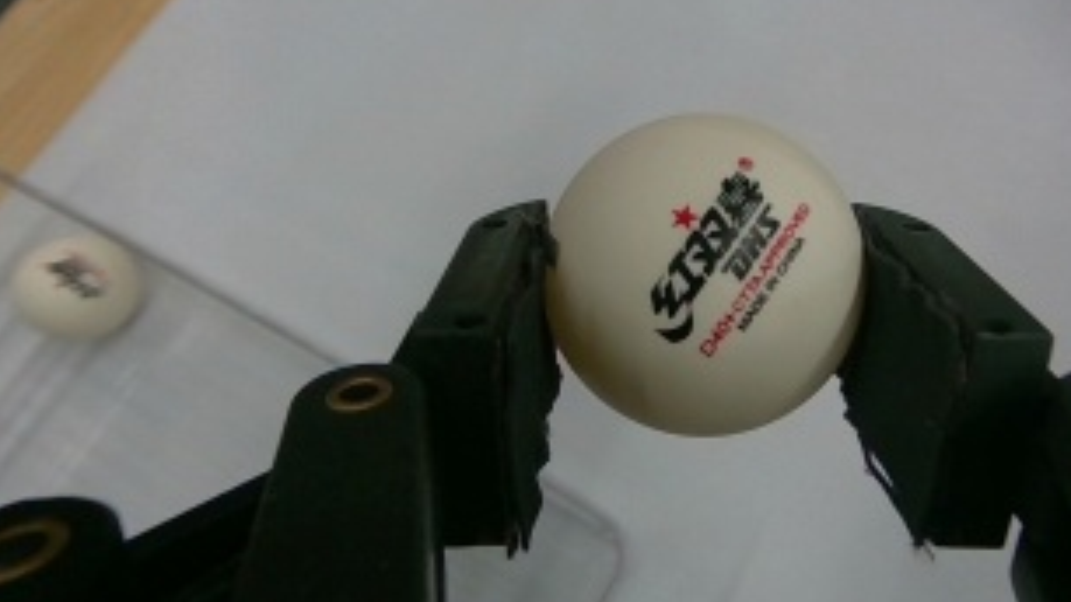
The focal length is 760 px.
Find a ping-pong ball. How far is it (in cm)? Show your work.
Pixel: (78, 281)
Opposite edges: (60, 240), (92, 336)
Size in the image = √((92 - 60)² + (336 - 240)²) = 101 px
Real size ≈ 3.7 cm
Depth = focal length × real size / size in the image = 760 × 3.7 / 101 = 27.8 cm
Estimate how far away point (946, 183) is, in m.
0.31
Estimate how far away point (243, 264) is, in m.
0.31
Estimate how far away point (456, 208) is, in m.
0.32
